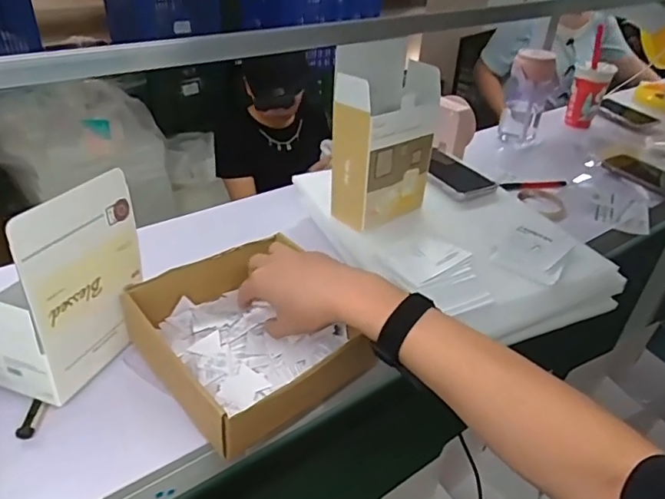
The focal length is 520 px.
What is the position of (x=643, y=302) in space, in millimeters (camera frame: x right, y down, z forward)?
(667, 113, 1122)

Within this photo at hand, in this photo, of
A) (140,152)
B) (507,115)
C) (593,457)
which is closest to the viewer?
(593,457)

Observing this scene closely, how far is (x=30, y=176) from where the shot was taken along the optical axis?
2.172 metres

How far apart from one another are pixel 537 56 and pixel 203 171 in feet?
6.850

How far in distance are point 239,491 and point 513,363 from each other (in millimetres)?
505

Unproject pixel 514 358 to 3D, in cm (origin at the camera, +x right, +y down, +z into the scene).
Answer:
(14.5, 8.8, 41.9)

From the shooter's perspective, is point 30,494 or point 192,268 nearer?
point 30,494

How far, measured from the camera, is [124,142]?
2535 millimetres

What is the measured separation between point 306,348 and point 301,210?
30.0 cm

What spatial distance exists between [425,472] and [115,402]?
55.6cm

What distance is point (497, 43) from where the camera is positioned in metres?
2.035

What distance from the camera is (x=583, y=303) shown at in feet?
2.181

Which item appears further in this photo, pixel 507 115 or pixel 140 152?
pixel 140 152

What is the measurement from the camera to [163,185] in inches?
99.14

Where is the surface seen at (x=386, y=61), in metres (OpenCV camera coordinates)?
(0.070, -0.243, 0.676)

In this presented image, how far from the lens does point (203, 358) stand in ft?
1.836

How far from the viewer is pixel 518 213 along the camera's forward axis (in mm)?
752

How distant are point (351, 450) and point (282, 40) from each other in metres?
0.758

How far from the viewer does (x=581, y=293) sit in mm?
657

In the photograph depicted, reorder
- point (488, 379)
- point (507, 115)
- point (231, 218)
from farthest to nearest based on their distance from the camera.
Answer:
point (507, 115) → point (231, 218) → point (488, 379)

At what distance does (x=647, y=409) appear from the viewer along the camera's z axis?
3.264 feet

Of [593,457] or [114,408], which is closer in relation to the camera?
[593,457]

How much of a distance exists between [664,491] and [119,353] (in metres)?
0.509
